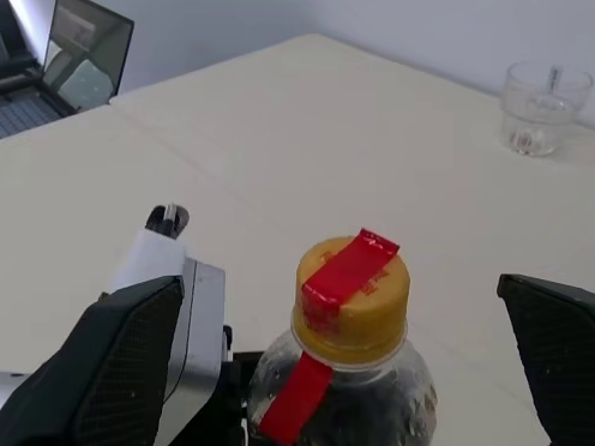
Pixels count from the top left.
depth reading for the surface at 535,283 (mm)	92
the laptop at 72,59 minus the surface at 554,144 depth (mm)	421
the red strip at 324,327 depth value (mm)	104
